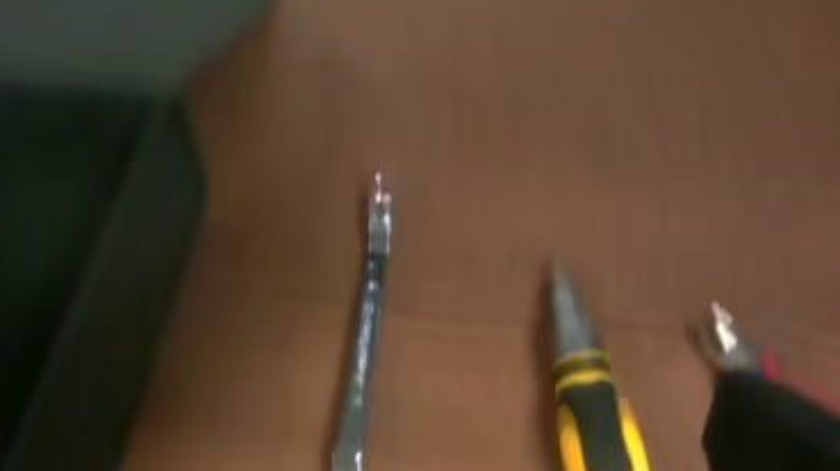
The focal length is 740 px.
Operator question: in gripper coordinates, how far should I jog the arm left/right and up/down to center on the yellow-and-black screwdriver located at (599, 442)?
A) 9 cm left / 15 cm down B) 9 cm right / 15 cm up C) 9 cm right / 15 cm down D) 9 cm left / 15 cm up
C
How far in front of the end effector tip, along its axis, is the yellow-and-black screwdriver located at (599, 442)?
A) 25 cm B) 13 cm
B
